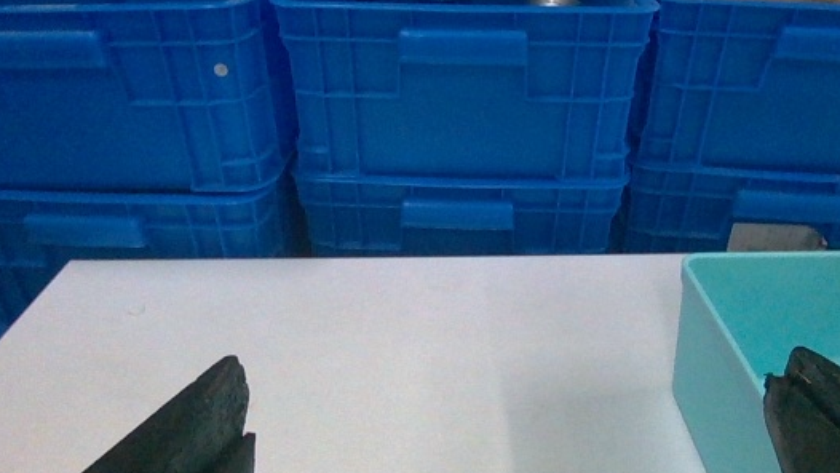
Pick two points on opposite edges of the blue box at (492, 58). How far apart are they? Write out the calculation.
Real size ≈ 29.0 cm
Edges: (291, 58), (637, 58)
Size in pixels = 637 - 291 = 346 px
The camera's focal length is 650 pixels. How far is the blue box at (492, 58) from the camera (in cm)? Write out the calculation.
Distance = focal length * real size / size in pixels = 650 * 29.0 / 346 = 54.5 cm
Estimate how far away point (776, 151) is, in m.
0.61
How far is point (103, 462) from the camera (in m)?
0.07
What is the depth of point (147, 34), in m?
0.49
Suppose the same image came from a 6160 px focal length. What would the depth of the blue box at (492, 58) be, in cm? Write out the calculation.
Distance = focal length * real size / size in pixels = 6160 * 29.0 / 346 = 516.3 cm
